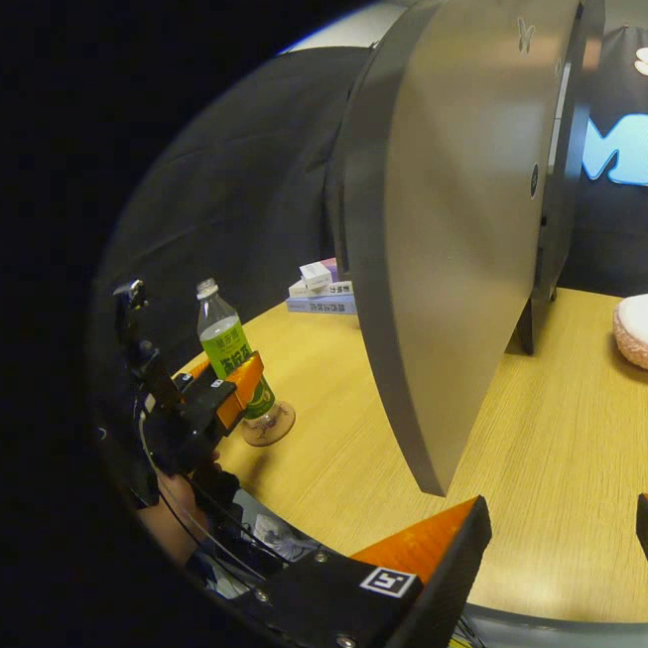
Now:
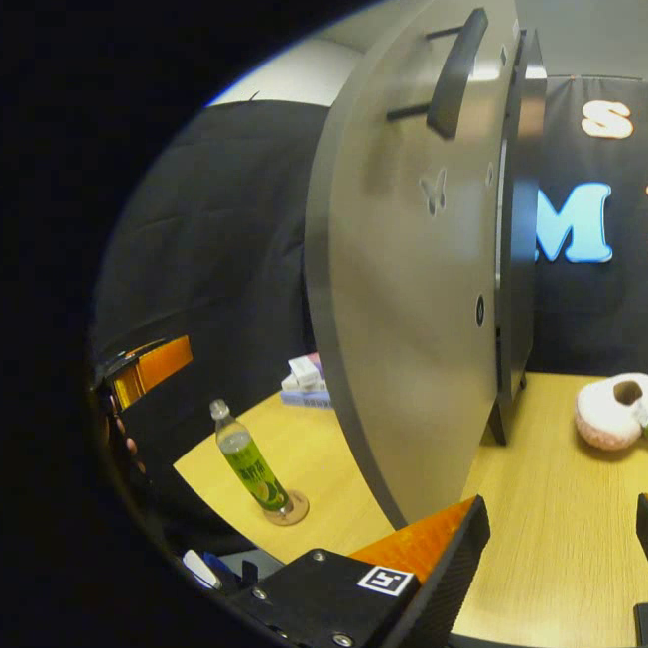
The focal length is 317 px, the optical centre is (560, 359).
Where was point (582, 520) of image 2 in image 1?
[618, 446]
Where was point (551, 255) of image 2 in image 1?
[593, 174]
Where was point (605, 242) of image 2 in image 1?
out of view
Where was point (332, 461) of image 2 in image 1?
[330, 369]
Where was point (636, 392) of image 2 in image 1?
out of view
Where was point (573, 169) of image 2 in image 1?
[623, 101]
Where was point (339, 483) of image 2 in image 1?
[334, 392]
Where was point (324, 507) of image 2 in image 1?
[311, 420]
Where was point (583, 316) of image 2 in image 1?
[623, 238]
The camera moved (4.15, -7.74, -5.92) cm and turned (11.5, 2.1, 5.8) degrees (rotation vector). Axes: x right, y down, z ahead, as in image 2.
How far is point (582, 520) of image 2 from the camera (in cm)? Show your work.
In image 1: (618, 446)
Lens distortion: too large to triangulate
Depth: about 40.1 cm
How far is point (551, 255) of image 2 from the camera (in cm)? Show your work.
In image 1: (593, 174)
Lens distortion: too large to triangulate
Depth: about 89.6 cm
